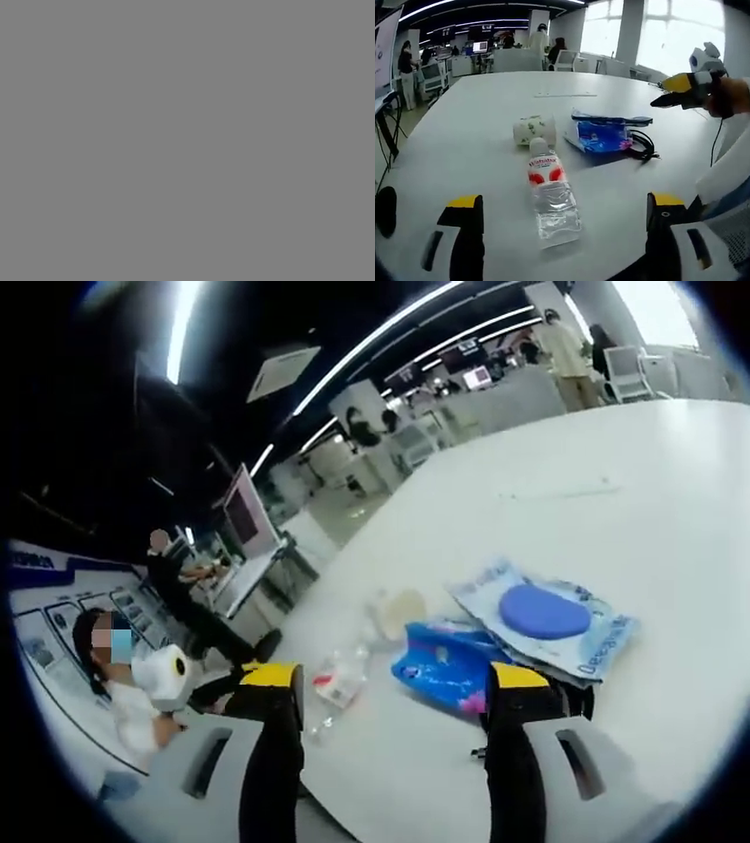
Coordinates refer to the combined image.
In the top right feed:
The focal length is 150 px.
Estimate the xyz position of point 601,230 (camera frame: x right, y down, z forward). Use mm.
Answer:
(52, 125, 172)

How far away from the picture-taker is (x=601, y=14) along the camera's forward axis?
2.82 m

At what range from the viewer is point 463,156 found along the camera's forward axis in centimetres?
25.2

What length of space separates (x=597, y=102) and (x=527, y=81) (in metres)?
0.42

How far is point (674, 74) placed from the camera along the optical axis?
1747mm

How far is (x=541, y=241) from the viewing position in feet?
0.50

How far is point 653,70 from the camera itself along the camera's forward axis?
2.06 metres

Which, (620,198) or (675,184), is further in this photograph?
(675,184)

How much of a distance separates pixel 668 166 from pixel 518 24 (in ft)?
22.08

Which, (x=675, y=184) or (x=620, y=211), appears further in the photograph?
(x=675, y=184)

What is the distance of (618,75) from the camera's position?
152.8cm

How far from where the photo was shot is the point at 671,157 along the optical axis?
1.036 feet

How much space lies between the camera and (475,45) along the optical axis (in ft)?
7.95

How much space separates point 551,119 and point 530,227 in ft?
0.63

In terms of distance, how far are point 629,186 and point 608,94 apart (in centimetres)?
58.1

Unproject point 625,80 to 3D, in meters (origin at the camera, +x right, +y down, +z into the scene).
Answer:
(0.597, -0.562, 1.211)

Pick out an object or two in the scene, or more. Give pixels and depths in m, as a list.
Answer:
- broad white oval table (476, 133): 0.320 m
